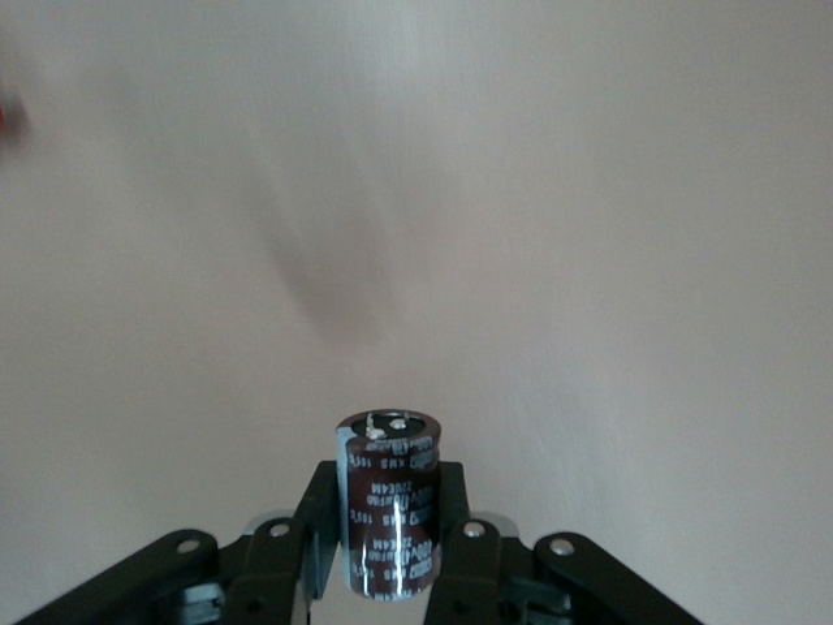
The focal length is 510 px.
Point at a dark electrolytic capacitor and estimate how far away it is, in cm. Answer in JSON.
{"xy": [387, 501], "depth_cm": 13.5}
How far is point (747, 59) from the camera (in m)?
0.211
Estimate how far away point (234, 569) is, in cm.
11.0
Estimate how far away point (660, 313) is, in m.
0.238
